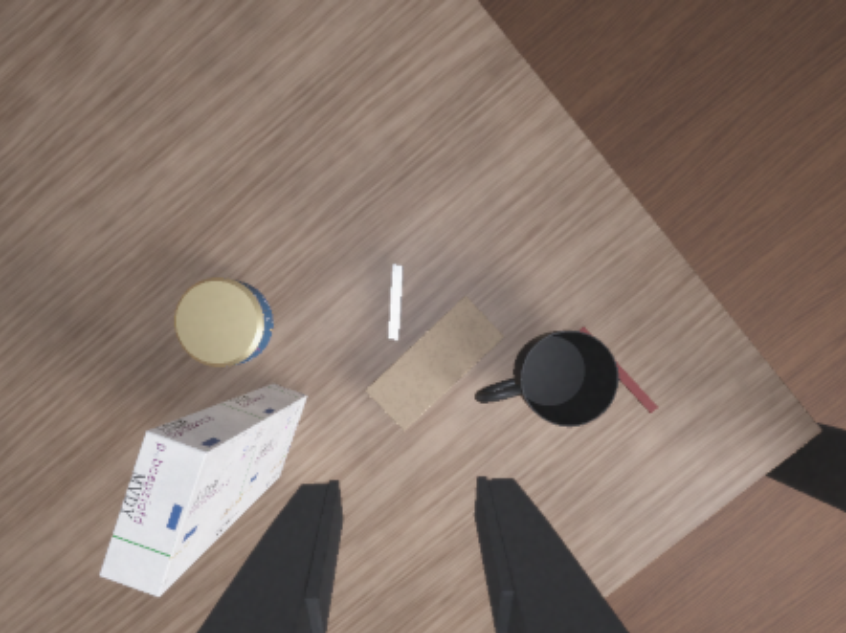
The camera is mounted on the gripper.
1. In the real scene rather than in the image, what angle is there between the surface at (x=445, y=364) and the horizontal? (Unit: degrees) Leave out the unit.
0
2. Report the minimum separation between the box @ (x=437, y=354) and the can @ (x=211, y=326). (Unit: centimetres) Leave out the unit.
10.9
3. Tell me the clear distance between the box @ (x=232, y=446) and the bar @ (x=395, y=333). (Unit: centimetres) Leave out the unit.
10.3
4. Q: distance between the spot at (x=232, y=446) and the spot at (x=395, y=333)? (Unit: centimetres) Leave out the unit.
18.7
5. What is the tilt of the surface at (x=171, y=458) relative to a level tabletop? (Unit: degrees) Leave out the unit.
0
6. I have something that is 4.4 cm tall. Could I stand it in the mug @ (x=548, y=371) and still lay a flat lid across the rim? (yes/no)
Yes.
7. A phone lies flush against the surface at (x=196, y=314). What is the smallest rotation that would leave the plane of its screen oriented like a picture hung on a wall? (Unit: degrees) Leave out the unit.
90
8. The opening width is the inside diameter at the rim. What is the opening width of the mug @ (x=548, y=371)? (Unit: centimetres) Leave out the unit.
8.0
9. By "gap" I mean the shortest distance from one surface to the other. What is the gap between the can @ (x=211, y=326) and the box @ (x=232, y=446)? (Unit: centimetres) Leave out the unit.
3.1
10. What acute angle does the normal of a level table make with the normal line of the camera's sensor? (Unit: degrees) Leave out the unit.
2
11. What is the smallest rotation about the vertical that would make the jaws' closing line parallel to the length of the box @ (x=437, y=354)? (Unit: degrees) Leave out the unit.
43
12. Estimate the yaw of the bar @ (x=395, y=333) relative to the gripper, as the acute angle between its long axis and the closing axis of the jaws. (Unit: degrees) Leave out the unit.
86
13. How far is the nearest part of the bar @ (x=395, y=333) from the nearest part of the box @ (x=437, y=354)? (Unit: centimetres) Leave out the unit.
1.4
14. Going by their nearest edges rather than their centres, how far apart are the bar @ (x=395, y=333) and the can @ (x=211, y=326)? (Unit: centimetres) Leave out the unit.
11.8
